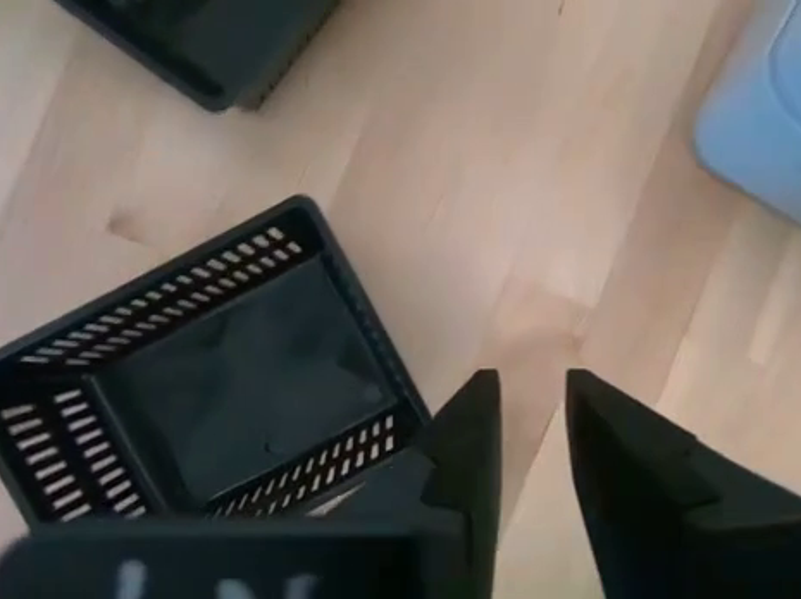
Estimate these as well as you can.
**Work out where to send the fingers, relative to themselves, to reach the black basket at (183,405). (in inches)
If something is missing from the image, reply "none".**
Left: 5.6 inches, down: 3.0 inches and forward: 5.0 inches

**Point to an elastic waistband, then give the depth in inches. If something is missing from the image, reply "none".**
none

